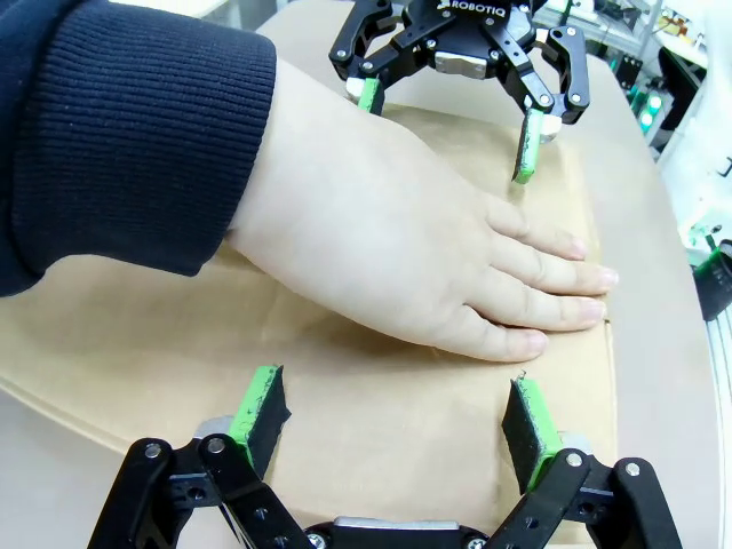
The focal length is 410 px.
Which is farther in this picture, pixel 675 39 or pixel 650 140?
pixel 650 140

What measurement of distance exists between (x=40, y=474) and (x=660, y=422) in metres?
0.456

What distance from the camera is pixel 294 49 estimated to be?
51.9cm

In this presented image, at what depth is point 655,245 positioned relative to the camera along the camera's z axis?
0.344 m

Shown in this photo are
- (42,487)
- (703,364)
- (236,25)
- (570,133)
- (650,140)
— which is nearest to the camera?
(42,487)

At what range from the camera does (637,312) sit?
299mm

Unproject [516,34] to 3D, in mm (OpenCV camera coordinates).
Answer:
(100, -165, 233)

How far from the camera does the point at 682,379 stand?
0.869 feet

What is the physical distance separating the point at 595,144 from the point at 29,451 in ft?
2.072

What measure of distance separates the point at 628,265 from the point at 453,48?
0.797ft

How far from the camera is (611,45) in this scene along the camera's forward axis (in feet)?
3.851

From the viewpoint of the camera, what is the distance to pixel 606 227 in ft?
1.152

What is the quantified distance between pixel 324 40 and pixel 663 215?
50.7 cm

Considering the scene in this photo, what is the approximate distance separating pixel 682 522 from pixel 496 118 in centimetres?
43.9

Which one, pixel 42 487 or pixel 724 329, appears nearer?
pixel 42 487

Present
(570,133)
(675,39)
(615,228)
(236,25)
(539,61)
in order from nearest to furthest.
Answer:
(615,228)
(570,133)
(539,61)
(236,25)
(675,39)

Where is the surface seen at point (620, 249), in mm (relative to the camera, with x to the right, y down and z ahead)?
(235, -29, 336)

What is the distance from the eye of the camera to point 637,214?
0.366 metres

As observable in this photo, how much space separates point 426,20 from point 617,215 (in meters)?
0.266

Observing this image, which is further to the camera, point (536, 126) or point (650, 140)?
point (650, 140)

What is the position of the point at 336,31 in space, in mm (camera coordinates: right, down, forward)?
(-46, -382, 558)

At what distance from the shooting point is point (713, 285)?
0.424m

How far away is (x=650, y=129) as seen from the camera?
5.186 ft
